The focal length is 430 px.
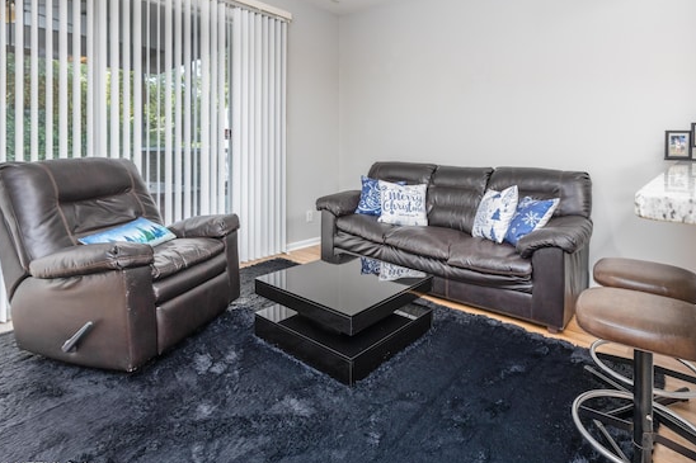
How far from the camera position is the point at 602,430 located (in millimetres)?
1556

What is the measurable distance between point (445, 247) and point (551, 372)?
3.88 ft

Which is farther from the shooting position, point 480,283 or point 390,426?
point 480,283

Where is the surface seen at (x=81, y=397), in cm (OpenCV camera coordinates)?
(-117, 73, 196)

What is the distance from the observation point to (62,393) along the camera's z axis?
1.99 meters

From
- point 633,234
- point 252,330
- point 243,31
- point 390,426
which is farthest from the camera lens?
point 243,31

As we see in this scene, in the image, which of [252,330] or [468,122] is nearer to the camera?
[252,330]

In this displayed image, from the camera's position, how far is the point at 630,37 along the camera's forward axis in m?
2.99

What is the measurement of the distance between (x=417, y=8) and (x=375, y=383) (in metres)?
3.78

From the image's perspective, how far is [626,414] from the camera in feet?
5.50

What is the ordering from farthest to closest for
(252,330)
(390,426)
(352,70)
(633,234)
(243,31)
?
(352,70)
(243,31)
(633,234)
(252,330)
(390,426)

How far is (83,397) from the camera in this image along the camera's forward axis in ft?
6.43

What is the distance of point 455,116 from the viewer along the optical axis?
4076mm

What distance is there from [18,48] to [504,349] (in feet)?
11.3

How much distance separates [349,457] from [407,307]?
1.20 m

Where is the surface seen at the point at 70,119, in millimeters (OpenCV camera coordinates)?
(-1895, -768, 3011)

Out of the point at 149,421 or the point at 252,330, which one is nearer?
the point at 149,421

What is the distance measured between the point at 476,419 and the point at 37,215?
7.86 ft

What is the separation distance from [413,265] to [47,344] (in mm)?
2276

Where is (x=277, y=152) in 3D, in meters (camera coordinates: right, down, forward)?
(-0.72, -0.81, 4.42)

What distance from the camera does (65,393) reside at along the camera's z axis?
1.99 meters

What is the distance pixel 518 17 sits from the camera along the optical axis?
3.55 meters

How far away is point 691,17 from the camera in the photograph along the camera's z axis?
8.94 feet
